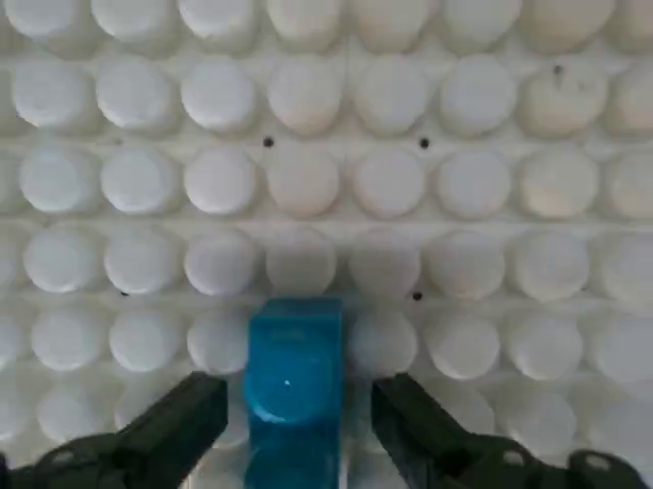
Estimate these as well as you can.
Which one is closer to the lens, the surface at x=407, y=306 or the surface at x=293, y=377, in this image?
In this photo, of the surface at x=407, y=306 and the surface at x=293, y=377, the one closer to the camera is the surface at x=293, y=377.

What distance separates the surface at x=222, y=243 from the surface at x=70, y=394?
The straight-line distance between the surface at x=222, y=243 and the surface at x=70, y=394 is 8.9 centimeters.

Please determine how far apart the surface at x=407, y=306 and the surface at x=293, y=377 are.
The surface at x=407, y=306 and the surface at x=293, y=377 sit about 6.1 centimeters from each other.

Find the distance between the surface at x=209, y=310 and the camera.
The photo places the surface at x=209, y=310 at a depth of 15.4 centimeters.

